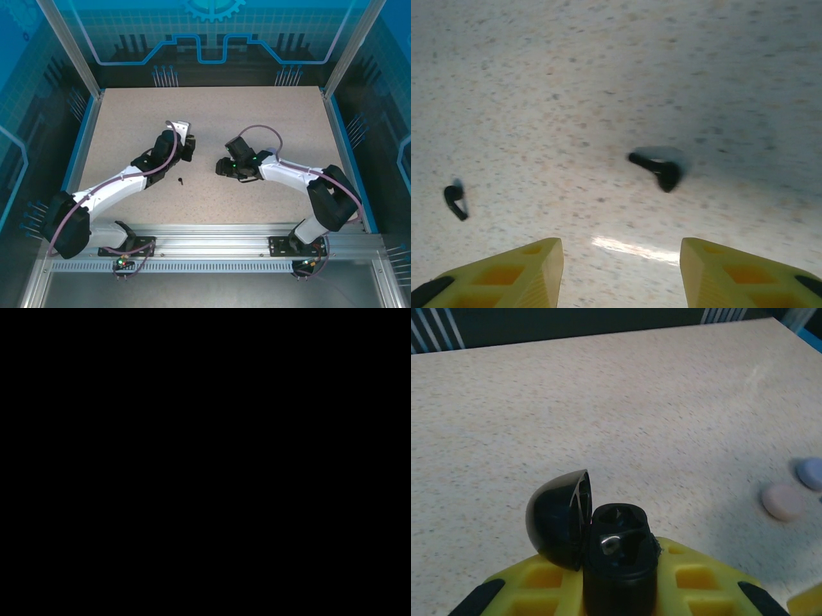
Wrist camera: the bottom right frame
- I'd like to know which is nearer the camera: point (633, 467) or point (666, 575).
Options: point (633, 467) | point (666, 575)
- point (666, 575)
- What is the Euclidean distance between the open black charging case near (619, 533) and point (666, 575)?
Options: 2.0 cm | 3.8 cm | 7.1 cm | 13.3 cm
- 2.0 cm
- I need to know which is nearer the camera, the open black charging case near (619, 533) or point (709, 420).
Options: the open black charging case near (619, 533) | point (709, 420)
- the open black charging case near (619, 533)
- Distance of point (773, 395) from the lens?
Options: 45.4 cm | 93.2 cm
- 45.4 cm
- Find the real distance, not the image one, between point (633, 467) and point (683, 476).
Options: 4.8 cm | 9.4 cm | 6.7 cm
- 6.7 cm
- What's the length of the vector from point (709, 420) to point (495, 335)?
Options: 16.3 cm | 10.4 cm | 39.7 cm | 25.4 cm
- 39.7 cm
